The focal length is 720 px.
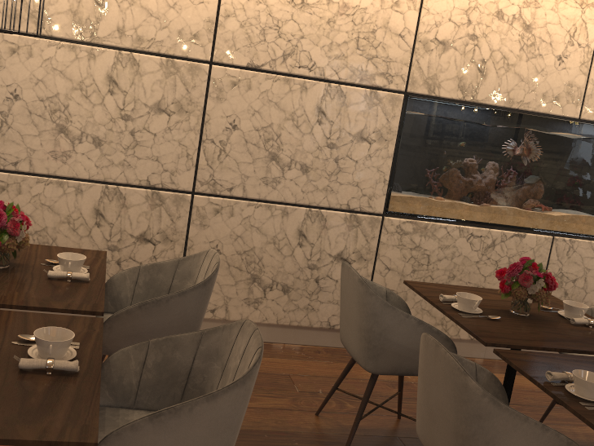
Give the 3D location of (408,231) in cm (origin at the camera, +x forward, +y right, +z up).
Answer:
(477, 73, -6)

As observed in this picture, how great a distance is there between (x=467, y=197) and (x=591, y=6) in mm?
1458

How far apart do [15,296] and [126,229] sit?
165 centimetres

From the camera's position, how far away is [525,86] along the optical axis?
15.6 feet

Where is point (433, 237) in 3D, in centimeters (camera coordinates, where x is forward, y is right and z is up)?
(482, 90, -9)

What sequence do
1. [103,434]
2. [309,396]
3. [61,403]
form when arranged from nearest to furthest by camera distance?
[61,403] < [103,434] < [309,396]

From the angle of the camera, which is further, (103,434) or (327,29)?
(327,29)

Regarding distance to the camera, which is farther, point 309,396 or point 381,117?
point 381,117

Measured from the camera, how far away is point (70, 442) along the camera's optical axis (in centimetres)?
176

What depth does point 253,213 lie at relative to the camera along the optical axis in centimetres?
449

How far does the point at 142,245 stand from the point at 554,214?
9.12 ft

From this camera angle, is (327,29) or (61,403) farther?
(327,29)

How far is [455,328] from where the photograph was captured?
5.01 m

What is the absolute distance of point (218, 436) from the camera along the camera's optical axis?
6.97 ft

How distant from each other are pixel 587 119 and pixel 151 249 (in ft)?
9.82

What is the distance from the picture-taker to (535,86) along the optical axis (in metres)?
4.77

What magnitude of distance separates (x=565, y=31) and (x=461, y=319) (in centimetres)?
236

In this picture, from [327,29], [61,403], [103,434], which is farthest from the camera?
[327,29]

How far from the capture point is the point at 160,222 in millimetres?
4359

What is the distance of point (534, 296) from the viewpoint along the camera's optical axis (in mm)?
3562

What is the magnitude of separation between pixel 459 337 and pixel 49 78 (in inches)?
124

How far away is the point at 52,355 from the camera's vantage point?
217 centimetres

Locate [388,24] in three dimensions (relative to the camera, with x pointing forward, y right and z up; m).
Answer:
(4.44, 0.56, 1.22)
